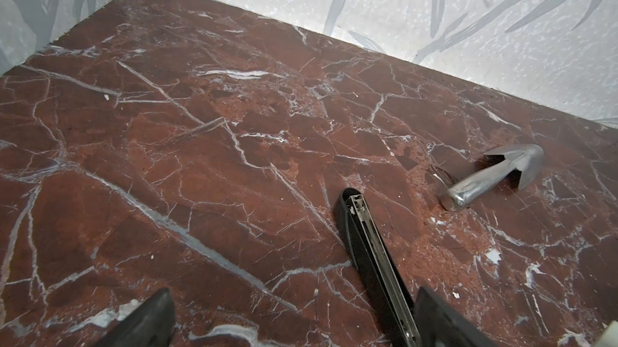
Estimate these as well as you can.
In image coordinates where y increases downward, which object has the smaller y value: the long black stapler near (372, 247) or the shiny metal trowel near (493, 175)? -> the shiny metal trowel
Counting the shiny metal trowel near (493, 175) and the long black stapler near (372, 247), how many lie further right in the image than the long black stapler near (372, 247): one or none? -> one
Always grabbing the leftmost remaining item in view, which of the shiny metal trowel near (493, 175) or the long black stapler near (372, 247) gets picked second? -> the shiny metal trowel
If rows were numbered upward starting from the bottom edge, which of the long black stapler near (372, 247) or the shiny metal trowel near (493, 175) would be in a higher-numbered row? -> the shiny metal trowel
